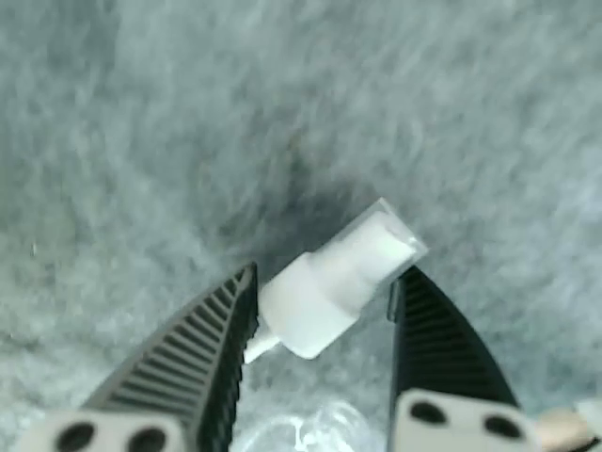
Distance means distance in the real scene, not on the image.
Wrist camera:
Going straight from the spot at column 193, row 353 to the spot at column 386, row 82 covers 8.0 cm.
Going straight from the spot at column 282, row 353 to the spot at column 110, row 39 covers 10.8 cm.
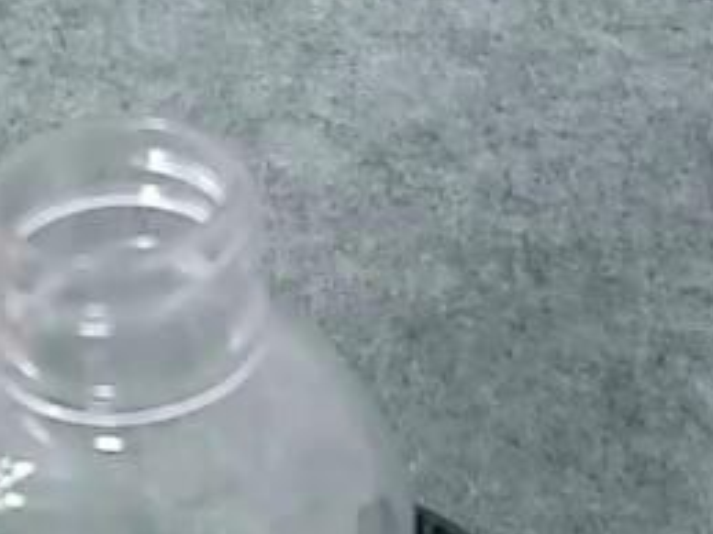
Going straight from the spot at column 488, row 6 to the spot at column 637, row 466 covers 12.2 cm.
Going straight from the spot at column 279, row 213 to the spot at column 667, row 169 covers 9.3 cm.
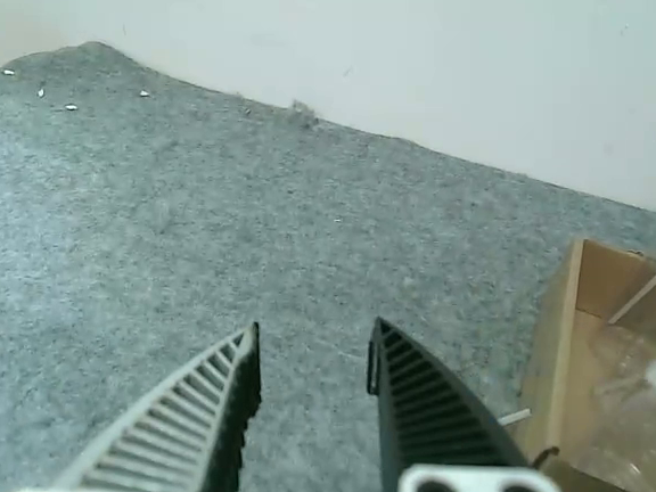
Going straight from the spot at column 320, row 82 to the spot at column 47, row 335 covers 35.0 cm.
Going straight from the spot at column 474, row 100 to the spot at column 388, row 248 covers 21.1 cm.
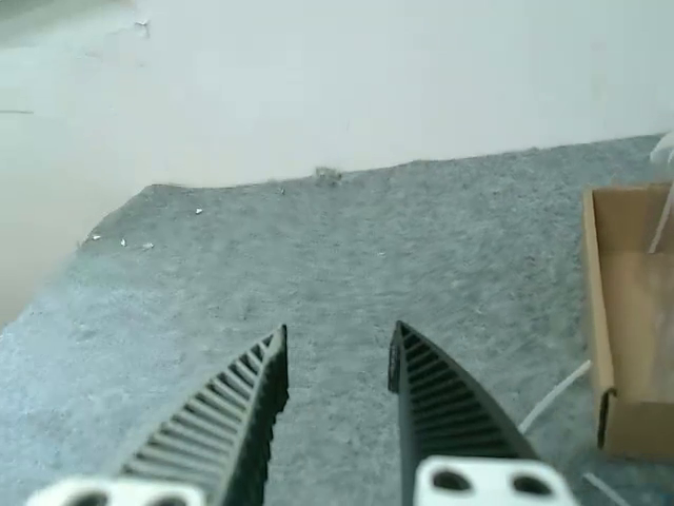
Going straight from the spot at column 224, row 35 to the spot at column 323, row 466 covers 42.2 cm.
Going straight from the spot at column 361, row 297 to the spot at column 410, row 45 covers 25.5 cm.
